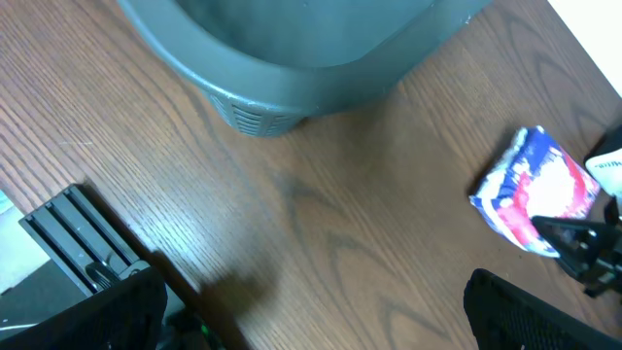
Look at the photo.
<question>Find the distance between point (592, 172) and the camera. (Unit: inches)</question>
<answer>Depth: 20.1 inches.</answer>
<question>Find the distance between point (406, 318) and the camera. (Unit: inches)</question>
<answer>Depth: 16.3 inches.</answer>
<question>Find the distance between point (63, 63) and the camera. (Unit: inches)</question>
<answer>Depth: 14.2 inches.</answer>
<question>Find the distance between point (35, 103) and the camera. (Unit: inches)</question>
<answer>Depth: 13.8 inches.</answer>
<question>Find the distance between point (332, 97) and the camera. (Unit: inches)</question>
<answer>Depth: 5.6 inches.</answer>
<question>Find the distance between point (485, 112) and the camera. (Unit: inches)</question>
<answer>Depth: 19.0 inches.</answer>
